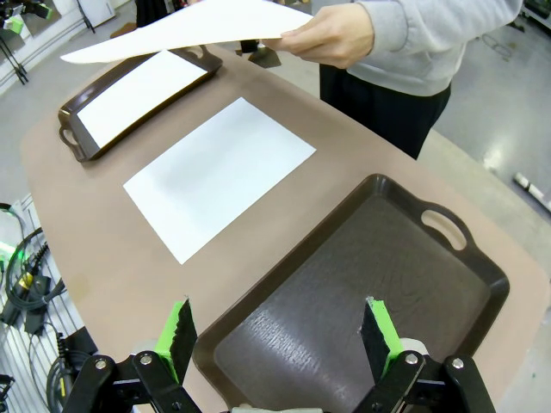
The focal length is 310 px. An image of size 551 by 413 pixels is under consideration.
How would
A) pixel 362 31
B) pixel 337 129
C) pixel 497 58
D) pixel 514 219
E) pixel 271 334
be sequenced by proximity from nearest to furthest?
pixel 362 31 → pixel 271 334 → pixel 337 129 → pixel 514 219 → pixel 497 58

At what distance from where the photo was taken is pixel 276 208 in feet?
1.530

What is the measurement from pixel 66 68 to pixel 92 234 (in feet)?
9.711

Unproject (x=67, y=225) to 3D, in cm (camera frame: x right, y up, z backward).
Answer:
(-40.0, -1.7, -53.2)

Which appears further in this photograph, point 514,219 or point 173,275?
point 514,219

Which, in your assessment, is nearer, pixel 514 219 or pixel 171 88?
pixel 171 88

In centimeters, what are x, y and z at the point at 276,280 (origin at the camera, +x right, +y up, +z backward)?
(0.9, -8.7, -42.2)

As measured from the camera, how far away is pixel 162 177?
532 millimetres

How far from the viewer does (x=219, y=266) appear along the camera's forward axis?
44.0 centimetres

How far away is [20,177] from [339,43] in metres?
2.381

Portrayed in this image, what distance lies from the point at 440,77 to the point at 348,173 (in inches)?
10.07

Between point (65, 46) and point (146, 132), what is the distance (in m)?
3.679

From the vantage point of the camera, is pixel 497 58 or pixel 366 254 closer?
pixel 366 254

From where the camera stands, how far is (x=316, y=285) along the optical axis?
0.420 m

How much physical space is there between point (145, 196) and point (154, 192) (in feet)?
0.063

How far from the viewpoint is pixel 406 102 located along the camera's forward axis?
54.3 cm

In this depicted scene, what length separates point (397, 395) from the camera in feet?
0.237

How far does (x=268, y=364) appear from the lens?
385mm

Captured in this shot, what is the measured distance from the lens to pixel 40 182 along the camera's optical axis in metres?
0.612

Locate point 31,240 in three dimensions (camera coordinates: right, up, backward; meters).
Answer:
(-0.605, -0.060, -0.633)

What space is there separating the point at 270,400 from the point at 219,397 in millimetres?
66

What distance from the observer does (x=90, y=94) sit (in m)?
0.683

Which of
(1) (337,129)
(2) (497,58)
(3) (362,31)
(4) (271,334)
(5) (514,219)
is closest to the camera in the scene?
(3) (362,31)
